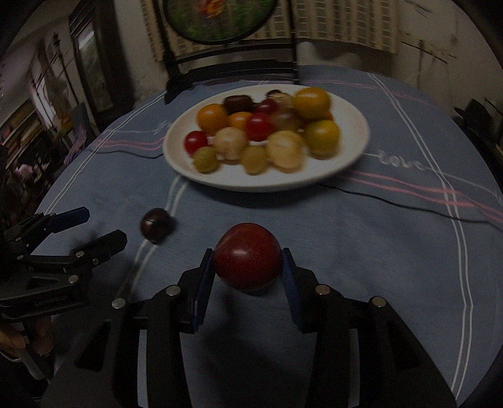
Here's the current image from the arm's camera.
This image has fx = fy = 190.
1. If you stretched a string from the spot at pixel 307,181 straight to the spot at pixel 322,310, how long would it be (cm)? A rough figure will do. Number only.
10
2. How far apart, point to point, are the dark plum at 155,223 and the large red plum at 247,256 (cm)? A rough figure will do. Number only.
10
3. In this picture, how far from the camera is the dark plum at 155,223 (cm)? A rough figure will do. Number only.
15
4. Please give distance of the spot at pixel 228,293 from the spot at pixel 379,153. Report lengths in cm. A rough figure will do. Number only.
22
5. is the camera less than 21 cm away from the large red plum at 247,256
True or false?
true
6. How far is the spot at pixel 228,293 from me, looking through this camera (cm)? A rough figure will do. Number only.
13
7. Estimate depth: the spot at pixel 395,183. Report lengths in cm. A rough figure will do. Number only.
16
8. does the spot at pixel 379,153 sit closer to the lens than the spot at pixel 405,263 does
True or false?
false
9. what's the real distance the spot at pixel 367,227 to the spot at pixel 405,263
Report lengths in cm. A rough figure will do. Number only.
5
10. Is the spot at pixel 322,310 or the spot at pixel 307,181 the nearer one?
spot at pixel 322,310
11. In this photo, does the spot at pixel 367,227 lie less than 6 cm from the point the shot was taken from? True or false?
false
